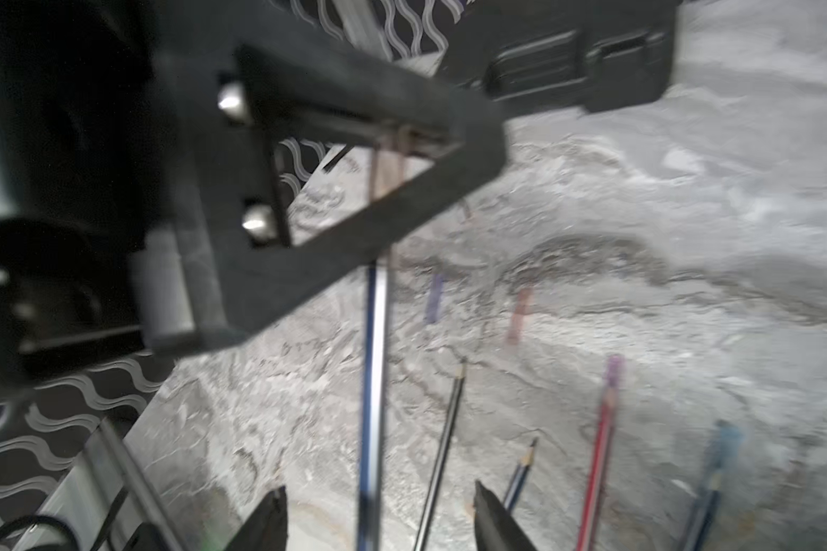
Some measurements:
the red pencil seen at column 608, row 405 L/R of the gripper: Right
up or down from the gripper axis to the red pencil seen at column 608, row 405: Down
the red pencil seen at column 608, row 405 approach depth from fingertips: 4.9 inches
